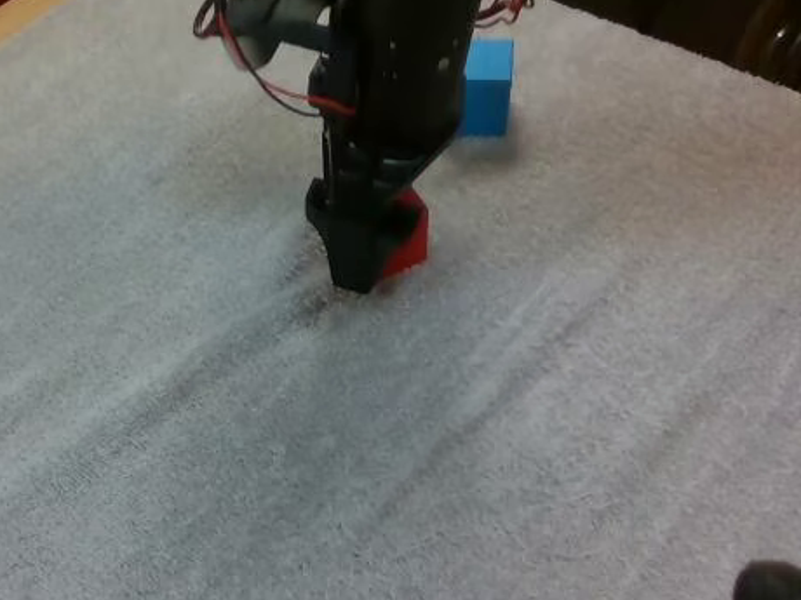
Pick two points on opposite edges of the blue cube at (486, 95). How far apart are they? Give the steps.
Actual span ≈ 5.6 cm
Endpoints: (482, 138), (492, 38)
Span in pixels = √((492 - 482)² + (138 - 38)²) = 100 px
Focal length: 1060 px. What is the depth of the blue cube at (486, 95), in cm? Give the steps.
Depth = focal length × actual span / span in pixels = 1060 × 5.6 / 100 = 59.4 cm
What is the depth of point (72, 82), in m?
0.704
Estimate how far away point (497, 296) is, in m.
0.555
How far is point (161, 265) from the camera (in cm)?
59.2
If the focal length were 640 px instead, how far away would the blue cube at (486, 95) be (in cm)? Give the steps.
Depth = focal length × actual span / span in pixels = 640 × 5.6 / 100 = 35.8 cm
